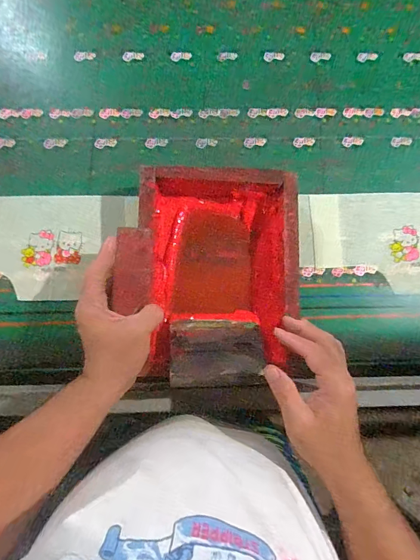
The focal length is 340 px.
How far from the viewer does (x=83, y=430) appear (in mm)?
373

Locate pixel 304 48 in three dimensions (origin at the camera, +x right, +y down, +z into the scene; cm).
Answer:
(15.6, -38.2, 56.0)

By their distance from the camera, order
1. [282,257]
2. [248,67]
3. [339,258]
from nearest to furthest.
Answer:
[282,257] < [339,258] < [248,67]

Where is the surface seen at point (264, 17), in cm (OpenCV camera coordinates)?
(9.1, -43.8, 56.6)

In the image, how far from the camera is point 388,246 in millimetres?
497

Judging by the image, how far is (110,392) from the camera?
0.38 metres

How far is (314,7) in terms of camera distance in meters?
0.57

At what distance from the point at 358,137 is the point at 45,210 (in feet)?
1.60

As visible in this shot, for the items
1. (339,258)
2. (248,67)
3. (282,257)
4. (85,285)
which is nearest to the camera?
(85,285)

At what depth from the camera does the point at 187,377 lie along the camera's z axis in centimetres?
38.3

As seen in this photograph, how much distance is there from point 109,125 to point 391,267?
0.47 metres

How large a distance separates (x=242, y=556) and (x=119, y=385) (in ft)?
0.66

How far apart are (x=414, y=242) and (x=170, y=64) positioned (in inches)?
18.55

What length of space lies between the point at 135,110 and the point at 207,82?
0.12 meters

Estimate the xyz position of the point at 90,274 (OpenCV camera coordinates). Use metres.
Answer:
(-0.136, -0.006, 0.386)

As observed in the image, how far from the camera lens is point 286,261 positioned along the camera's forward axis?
44.2 cm

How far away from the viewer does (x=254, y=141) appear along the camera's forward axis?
1.713 feet

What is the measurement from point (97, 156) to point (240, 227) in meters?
0.25

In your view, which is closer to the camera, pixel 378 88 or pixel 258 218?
pixel 258 218

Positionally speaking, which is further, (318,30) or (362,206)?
(318,30)

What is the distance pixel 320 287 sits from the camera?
1.579 ft

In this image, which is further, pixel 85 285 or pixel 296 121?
pixel 296 121

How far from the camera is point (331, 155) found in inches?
20.78
